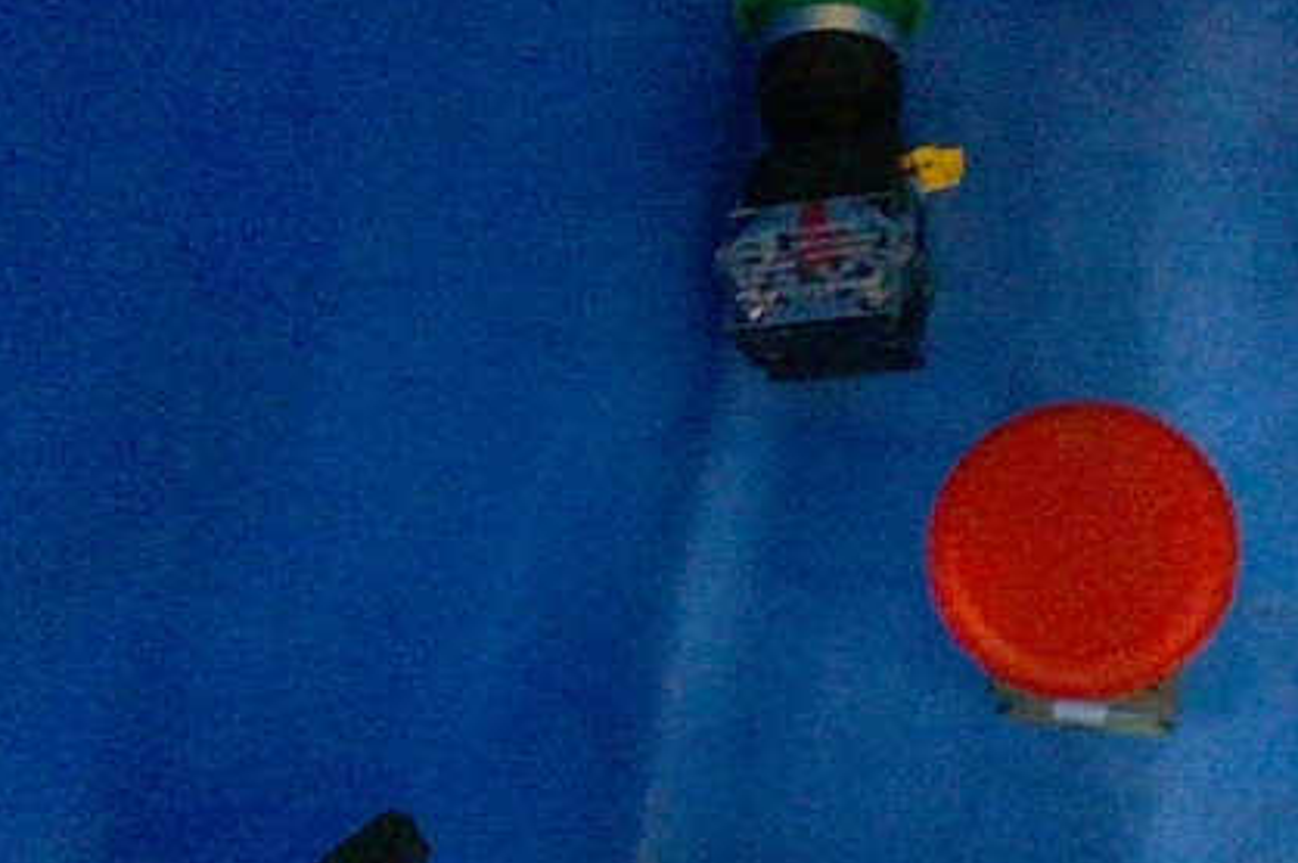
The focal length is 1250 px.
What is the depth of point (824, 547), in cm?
23.0
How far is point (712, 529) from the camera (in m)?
0.23
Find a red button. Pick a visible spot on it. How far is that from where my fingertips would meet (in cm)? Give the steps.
Where the fingertips would meet: pixel (916, 842), depth ≈ 10.2 cm
Red button: pixel (1085, 547), depth ≈ 15.3 cm
Ahead = object depth - fingertip depth = 15.3 - 10.2 = 5.1 cm
Right of the fingertips ≈ 2.5 cm
Down from the fingertips ≈ -2.5 cm
Total distance = sqrt(ahead^2 + right^2 + down^2) = sqrt(5.1^2 + 2.5^2 + (-2.5)^2) = 6.2 cm
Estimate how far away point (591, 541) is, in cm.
23.6
